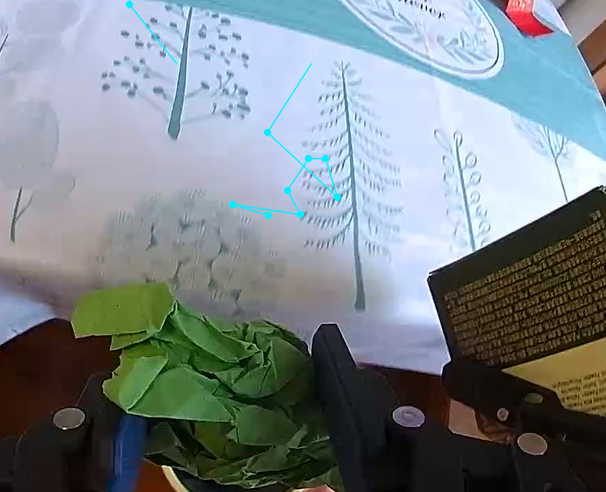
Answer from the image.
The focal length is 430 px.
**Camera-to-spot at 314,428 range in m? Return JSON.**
{"value_m": 0.105}

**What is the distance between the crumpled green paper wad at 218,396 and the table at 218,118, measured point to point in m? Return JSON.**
{"value_m": 0.153}

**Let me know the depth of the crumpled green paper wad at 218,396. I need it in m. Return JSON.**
{"value_m": 0.097}

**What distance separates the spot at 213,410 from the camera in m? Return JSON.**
{"value_m": 0.091}

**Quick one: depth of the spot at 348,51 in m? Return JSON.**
{"value_m": 0.264}

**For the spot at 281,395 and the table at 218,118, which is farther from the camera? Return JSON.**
{"value": "table at 218,118"}

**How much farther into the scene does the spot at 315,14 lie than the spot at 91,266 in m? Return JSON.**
{"value_m": 0.105}

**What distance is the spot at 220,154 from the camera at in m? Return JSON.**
{"value_m": 0.202}

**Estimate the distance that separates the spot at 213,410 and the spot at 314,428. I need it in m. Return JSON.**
{"value_m": 0.029}

